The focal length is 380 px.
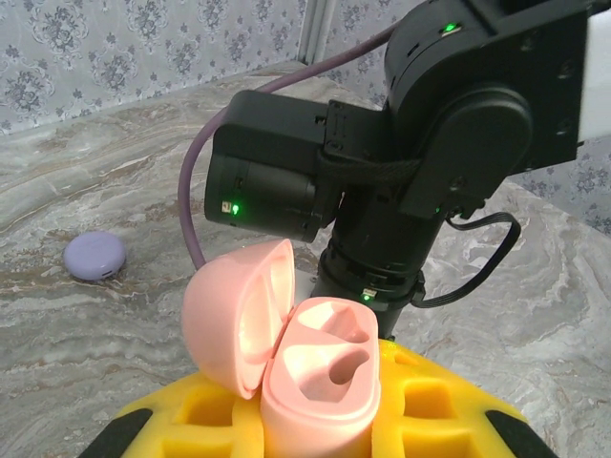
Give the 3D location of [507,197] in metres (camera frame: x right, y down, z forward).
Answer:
(0.315, -0.050, 0.575)

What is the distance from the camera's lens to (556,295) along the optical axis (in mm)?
447

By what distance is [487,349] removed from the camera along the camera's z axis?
370mm

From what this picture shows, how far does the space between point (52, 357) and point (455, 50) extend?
0.330 m

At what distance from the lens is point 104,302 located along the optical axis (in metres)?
0.322

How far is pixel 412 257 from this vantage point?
0.631 ft

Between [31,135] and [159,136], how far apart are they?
14.7 centimetres

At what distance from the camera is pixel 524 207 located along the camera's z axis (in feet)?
1.851

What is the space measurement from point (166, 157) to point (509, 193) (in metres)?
0.510

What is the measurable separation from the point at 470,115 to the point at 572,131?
46 millimetres

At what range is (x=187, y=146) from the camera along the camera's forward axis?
0.498 m

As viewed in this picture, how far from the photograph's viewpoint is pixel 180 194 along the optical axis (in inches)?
7.51

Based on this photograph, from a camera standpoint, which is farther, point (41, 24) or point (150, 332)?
point (41, 24)

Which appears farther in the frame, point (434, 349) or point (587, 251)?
point (587, 251)

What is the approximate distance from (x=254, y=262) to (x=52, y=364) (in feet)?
0.964

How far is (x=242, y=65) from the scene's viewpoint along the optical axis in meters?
0.710

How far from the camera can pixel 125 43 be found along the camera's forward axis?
1.698 feet

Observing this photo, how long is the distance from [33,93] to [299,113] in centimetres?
46.0

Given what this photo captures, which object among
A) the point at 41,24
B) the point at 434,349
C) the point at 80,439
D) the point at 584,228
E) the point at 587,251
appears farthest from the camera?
the point at 584,228

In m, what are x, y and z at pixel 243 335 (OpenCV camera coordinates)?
(-0.010, 0.018, 0.065)

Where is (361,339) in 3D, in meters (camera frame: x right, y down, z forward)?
(0.012, 0.023, 0.077)

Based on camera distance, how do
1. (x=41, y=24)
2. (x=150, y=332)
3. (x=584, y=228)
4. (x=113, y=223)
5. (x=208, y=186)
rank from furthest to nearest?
(x=584, y=228) > (x=41, y=24) > (x=113, y=223) > (x=150, y=332) > (x=208, y=186)

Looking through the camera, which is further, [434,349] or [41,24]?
[41,24]
